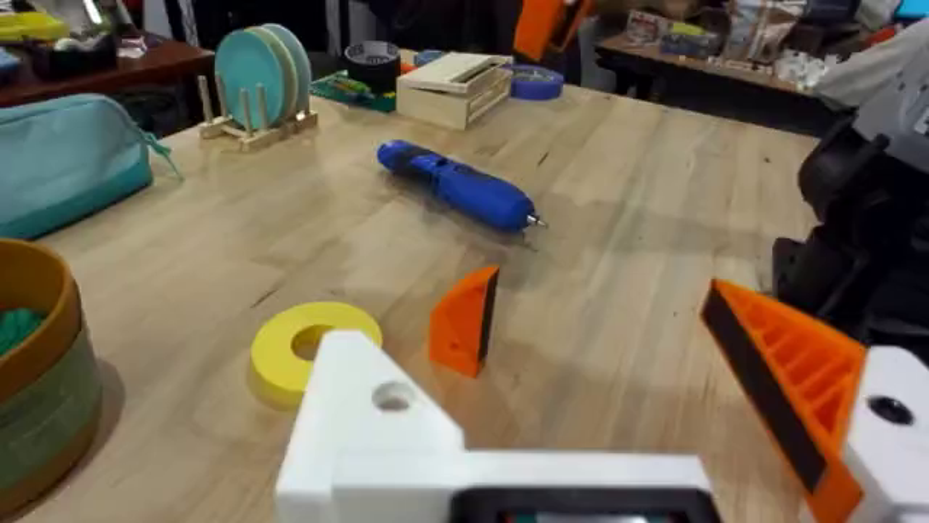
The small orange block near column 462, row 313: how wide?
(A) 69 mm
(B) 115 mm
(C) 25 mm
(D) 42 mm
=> (D)
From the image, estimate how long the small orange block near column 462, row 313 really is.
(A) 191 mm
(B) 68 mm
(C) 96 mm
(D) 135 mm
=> (B)
